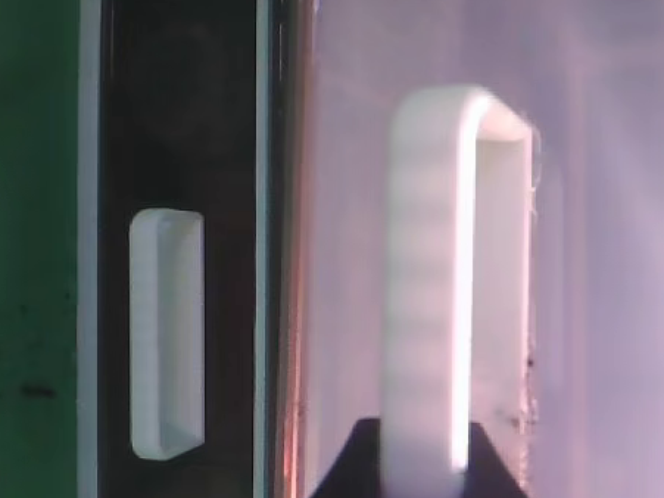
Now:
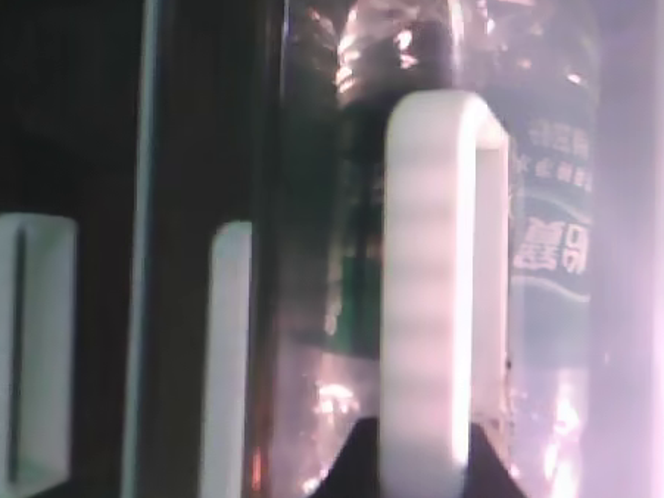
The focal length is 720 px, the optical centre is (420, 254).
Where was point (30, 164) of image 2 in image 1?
[159, 166]
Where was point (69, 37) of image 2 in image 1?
[191, 51]
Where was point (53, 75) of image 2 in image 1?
[177, 86]
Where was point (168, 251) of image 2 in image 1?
[287, 240]
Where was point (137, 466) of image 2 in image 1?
[265, 431]
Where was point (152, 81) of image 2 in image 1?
[268, 89]
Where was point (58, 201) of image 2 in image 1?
[186, 198]
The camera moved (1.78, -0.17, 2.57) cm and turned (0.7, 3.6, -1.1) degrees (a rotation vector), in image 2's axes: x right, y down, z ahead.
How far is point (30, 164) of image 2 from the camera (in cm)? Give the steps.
Match in image 1: (159, 166)
Lens distortion: small
Without the rotation = (159, 166) rotated by (-0.7, -3.6, 1.1) degrees = (109, 167)
Disparity in x = 109 − 30 = 79 px
Pixels from centre = 109 − 420 = -311 px
Depth = (focal length × move right − pixels from centre × move ahead) ÷ disparity = (720 × 1.78 − (-311) × 2.57) ÷ 79 = (1281.6 − (-799.27)) ÷ 79 = 2080.87 ÷ 79 = 26.3 cm
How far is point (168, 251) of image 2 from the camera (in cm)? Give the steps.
Match in image 1: (287, 240)
Lens distortion: small
Without the rotation = (287, 240) rotated by (-0.7, -3.6, 1.1) degrees = (240, 246)
Disparity in x = 240 − 168 = 72 px
Pixels from centre = 240 − 420 = -180 px
Depth = (focal length × move right − pixels from centre × move ahead) ÷ disparity = (720 × 1.78 − (-180) × 2.57) ÷ 72 = (1281.6 − (-462.6)) ÷ 72 = 1744.2 ÷ 72 = 24.2 cm
